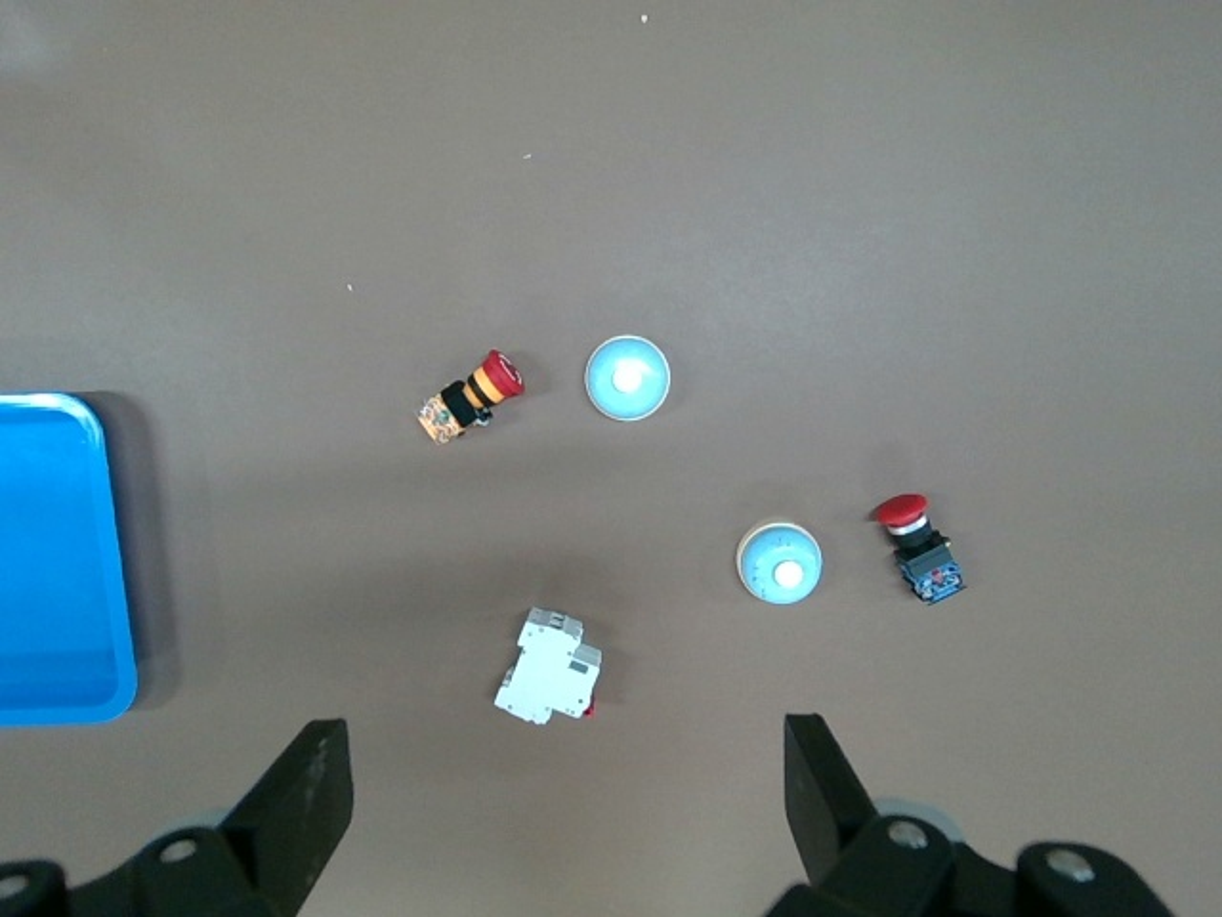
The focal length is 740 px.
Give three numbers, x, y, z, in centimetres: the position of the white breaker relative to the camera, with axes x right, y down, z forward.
[-4.6, 16.3, 56.0]
